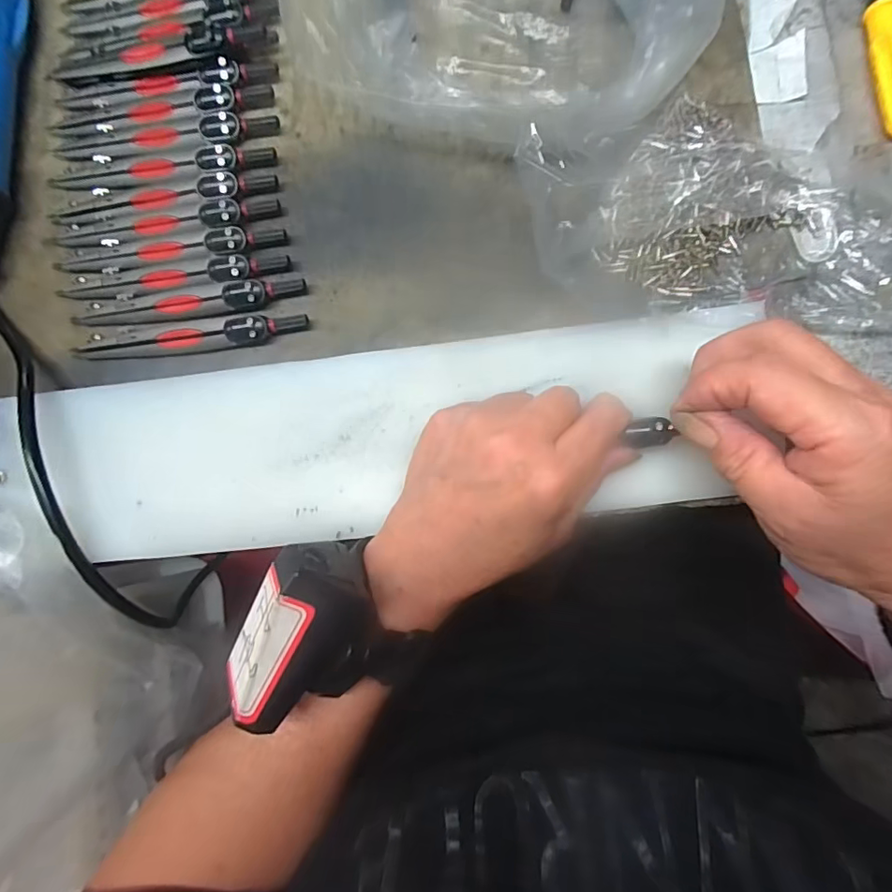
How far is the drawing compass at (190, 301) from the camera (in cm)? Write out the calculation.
Edges: (74, 321), (308, 287)
Actual size ≈ 12.6 cm
Size in the image = sqrt((308 - 74)^2 + (321 - 287)^2) = 236 px
Focal length ≈ 530 px
Distance from the camera = focal length * actual size / size in the image = 530 * 12.6 / 236 = 28.3 cm
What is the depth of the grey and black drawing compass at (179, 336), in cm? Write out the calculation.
Edges: (75, 354), (311, 323)
Actual size ≈ 12.6 cm
Size in the image = sqrt((311 - 75)^2 + (354 - 323)^2) = 238 px
Distance from the camera = focal length * actual size / size in the image = 530 * 12.6 / 238 = 28.1 cm
